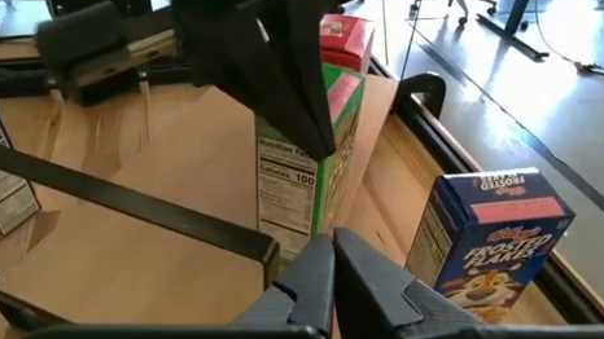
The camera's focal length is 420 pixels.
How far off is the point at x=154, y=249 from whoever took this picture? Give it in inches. 11.8 in
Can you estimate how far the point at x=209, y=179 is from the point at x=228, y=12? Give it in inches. 8.0 in
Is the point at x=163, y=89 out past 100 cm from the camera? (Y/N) N
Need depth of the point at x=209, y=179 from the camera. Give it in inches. 14.2 in
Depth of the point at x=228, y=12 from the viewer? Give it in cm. 17.9 cm
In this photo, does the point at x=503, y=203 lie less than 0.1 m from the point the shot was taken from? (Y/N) N
